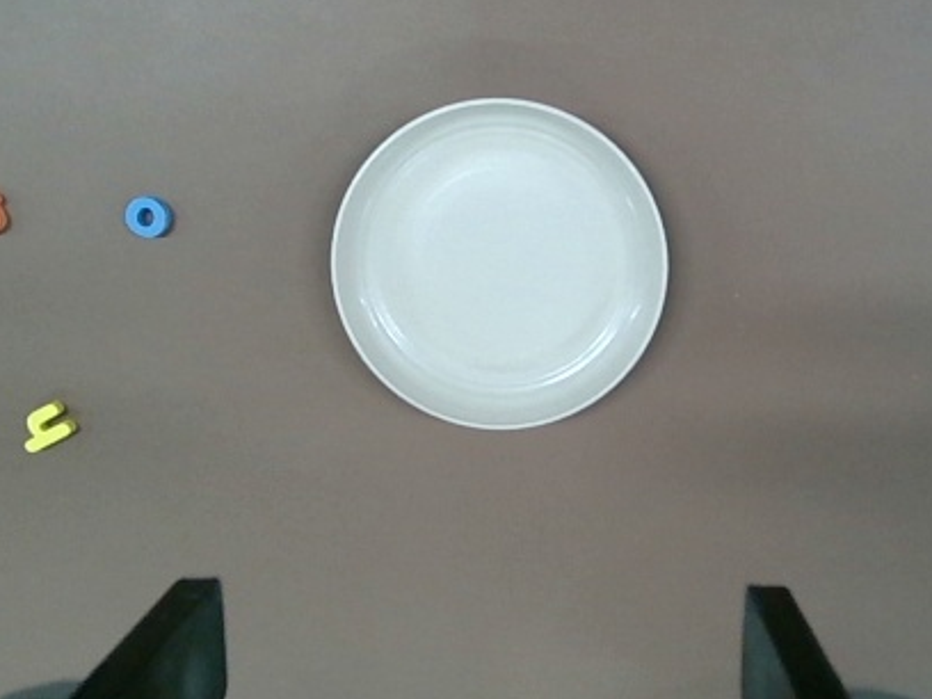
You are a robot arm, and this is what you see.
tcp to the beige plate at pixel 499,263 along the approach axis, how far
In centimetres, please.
38.4 centimetres

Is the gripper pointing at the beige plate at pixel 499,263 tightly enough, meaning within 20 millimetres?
no

